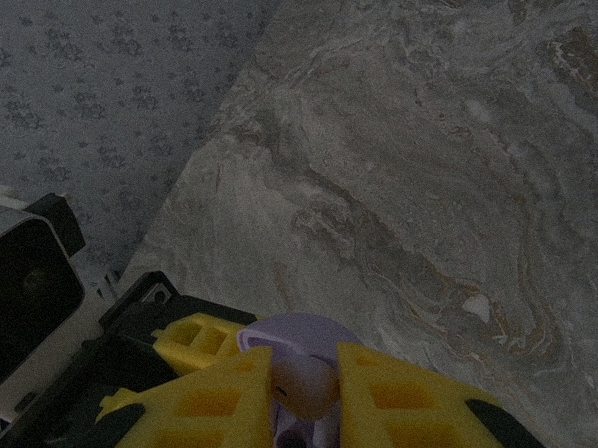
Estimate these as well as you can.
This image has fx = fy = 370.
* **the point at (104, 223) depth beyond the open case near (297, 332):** 55.0 centimetres.
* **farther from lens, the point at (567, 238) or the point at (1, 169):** The point at (1, 169).
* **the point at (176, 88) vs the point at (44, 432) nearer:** The point at (44, 432).
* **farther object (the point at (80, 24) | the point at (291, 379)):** The point at (80, 24).
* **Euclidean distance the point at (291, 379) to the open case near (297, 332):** 1.8 centimetres.
